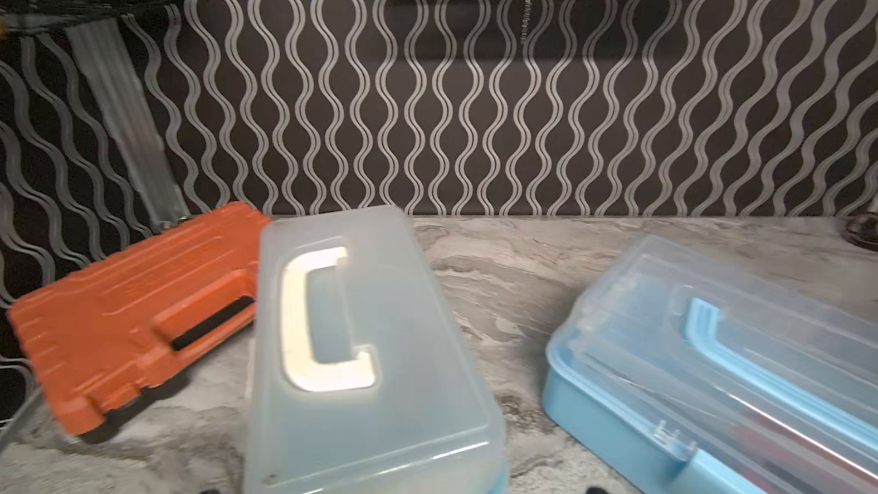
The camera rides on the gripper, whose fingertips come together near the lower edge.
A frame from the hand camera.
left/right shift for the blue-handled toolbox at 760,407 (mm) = 230 right
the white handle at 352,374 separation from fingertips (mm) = 147
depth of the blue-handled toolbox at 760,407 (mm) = 242
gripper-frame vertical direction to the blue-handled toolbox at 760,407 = down
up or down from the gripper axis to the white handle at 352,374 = down
